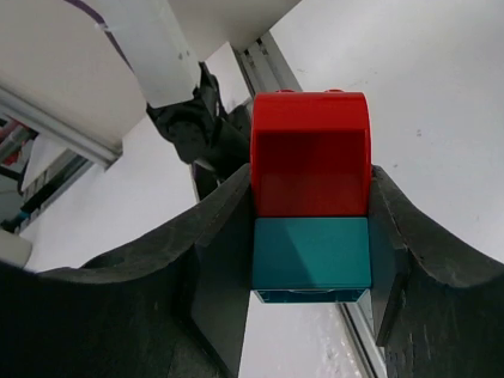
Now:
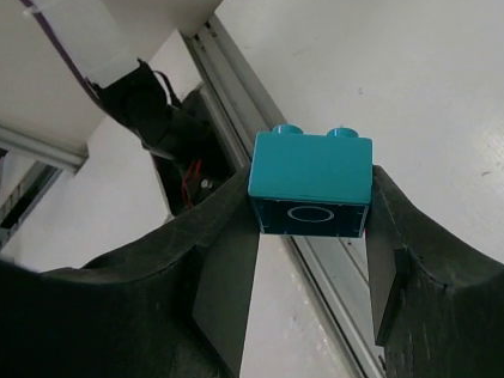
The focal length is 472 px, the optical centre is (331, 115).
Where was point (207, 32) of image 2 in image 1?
[258, 49]
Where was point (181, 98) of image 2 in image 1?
[228, 110]
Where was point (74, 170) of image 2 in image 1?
[106, 165]
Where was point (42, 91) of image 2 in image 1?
[89, 84]
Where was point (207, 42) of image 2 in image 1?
[257, 59]
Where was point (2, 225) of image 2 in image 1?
[23, 208]
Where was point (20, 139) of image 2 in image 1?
[56, 124]
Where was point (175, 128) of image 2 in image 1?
[223, 142]
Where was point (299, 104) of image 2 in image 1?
hidden
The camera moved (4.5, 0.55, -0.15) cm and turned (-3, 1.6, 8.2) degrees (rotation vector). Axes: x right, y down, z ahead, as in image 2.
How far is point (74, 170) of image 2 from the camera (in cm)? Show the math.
Match in image 1: (106, 165)
Lens distortion: small
Corrected for the turn = (106, 165) rotated by (3, -1.6, -8.2) degrees = (99, 173)
Parallax in x = 99 - 74 = 25 px
Pixels from centre = 99 - 331 = -232 px
Depth = (focal length * move right - pixels from centre * move ahead) / parallax = (472 * 4.5 - (-232) * (-0.15)) / 25 = (2124 - 34.8) / 25 = 2089.2 / 25 = 83.6 cm
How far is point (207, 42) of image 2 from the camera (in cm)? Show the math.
Match in image 1: (257, 59)
Lens distortion: small
Corrected for the turn = (257, 59) rotated by (3, -1.6, -8.2) degrees = (234, 46)
Parallax in x = 234 - 207 = 27 px
Pixels from centre = 234 - 331 = -97 px
Depth = (focal length * move right - pixels from centre * move ahead) / parallax = (472 * 4.5 - (-97) * (-0.15)) / 27 = (2124 - 14.55) / 27 = 2109.45 / 27 = 78.1 cm
